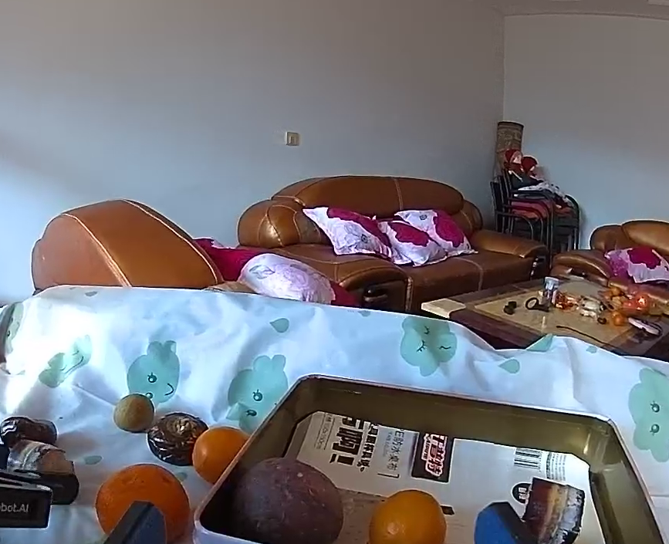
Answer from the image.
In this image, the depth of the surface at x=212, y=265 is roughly 1.3 m.
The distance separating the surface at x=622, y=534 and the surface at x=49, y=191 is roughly 2.5 m.
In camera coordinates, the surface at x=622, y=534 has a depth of 0.2 m.
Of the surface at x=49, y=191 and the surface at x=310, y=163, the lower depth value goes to the surface at x=49, y=191.
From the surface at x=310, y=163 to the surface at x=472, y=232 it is 1.4 m.
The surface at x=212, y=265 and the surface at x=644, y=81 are 4.2 m apart.
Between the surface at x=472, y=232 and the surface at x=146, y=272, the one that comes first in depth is the surface at x=146, y=272.
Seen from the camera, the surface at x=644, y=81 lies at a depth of 3.4 m.
